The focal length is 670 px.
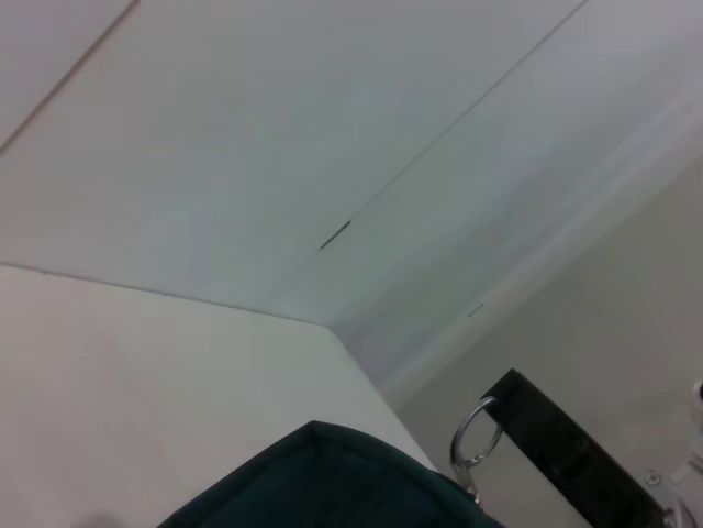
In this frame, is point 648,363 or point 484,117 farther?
point 648,363

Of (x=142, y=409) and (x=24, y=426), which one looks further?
(x=142, y=409)

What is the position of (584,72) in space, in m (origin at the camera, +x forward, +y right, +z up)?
(0.752, 0.267, 0.218)

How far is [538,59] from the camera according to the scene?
2.165 ft

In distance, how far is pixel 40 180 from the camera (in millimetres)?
395

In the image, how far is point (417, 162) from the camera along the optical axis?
673 millimetres

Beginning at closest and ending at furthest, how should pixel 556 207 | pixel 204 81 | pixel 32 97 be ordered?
pixel 32 97, pixel 204 81, pixel 556 207

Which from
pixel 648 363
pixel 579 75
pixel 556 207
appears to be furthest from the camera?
pixel 648 363

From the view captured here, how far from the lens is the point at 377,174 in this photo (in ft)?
2.106

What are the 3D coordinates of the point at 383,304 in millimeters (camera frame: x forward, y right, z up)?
(986, 58, -54)

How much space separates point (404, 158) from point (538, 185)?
39.4 cm

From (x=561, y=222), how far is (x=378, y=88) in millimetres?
800

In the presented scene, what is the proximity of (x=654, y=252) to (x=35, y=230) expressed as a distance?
150.5 cm

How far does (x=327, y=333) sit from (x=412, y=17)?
1.659ft

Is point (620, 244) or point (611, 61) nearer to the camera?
point (611, 61)

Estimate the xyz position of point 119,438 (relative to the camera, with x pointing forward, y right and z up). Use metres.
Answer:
(0.418, -0.140, -0.106)

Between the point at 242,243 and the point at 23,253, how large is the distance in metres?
0.196

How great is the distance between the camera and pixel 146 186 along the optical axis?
1.494ft

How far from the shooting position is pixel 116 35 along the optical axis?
34.8 centimetres

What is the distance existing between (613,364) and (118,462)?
1460 mm

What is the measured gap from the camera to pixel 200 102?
1.386 ft

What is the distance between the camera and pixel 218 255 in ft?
1.916

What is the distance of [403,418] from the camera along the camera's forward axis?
1747mm
